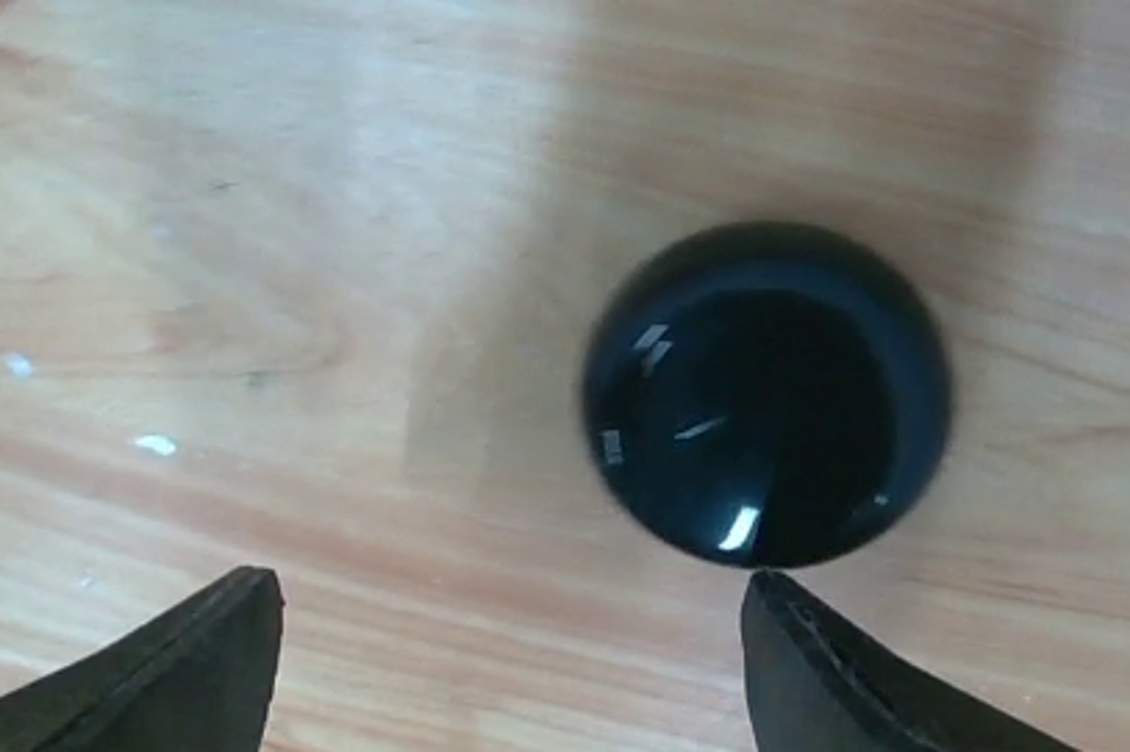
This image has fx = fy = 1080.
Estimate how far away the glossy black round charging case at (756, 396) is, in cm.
14.6
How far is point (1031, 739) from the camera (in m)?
0.091
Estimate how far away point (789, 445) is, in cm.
14.6
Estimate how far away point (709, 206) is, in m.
0.144
